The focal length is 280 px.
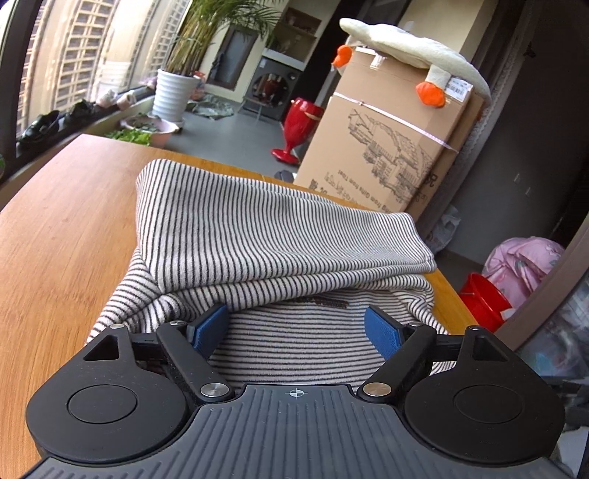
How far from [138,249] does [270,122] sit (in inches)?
134.97

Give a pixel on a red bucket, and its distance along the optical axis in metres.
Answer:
(481, 302), 0.831 metres

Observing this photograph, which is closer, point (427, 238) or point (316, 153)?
point (316, 153)

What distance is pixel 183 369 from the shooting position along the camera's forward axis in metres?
0.069

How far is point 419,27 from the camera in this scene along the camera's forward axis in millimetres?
1062

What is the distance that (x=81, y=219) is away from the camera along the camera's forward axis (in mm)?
164

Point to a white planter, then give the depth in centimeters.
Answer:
[172,91], 149.9 centimeters

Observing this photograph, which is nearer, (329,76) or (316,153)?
(316,153)

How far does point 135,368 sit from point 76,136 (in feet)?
4.093

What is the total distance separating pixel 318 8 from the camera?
9.176ft

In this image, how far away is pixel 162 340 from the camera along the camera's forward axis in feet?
0.277

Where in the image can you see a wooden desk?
(55, 236)

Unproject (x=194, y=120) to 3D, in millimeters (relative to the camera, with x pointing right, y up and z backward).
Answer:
(-888, 1079, -2146)

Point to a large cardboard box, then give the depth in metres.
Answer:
(387,155), 0.759 metres

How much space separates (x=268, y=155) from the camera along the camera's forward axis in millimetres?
2127

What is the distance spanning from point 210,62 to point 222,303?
388.5cm

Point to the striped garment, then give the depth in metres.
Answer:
(279, 236), 0.205 metres

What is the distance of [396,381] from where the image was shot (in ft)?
0.206

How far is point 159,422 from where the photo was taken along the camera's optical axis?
0.046m

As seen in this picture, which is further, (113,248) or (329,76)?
(329,76)

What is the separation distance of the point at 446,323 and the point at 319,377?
0.197 m

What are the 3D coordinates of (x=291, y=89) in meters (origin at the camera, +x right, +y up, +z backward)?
(-0.050, 2.096, -3.347)

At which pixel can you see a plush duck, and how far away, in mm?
(412, 55), 569 mm
